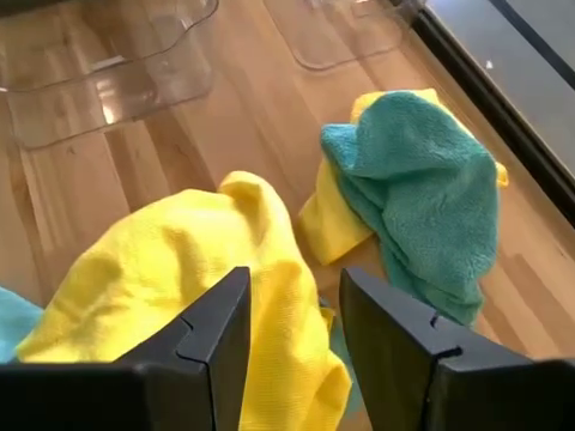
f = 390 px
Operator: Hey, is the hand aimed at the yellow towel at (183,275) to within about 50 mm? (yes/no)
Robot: No
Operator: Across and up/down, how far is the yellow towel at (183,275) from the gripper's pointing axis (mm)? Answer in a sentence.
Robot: The gripper should go 72 mm left and 89 mm down.
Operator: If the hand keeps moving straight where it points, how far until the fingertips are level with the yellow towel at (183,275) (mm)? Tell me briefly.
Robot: 161 mm.
